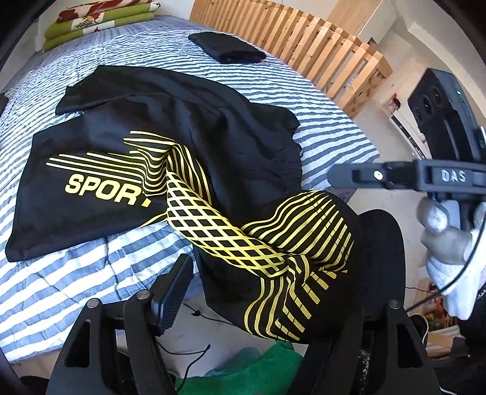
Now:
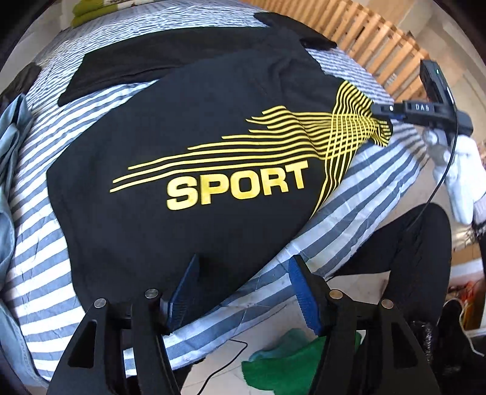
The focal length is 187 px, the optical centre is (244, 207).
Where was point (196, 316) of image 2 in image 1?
hidden
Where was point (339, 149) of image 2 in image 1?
moved
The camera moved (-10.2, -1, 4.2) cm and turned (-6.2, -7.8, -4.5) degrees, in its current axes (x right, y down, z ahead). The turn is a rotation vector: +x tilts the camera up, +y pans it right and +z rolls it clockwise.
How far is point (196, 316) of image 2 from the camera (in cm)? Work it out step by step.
In image 1: hidden, so can't triangulate
Depth by eye ≈ 11.7 cm
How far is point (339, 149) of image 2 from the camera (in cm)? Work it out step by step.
In image 1: it moved, so can't triangulate
Depth by eye ≈ 19.7 cm
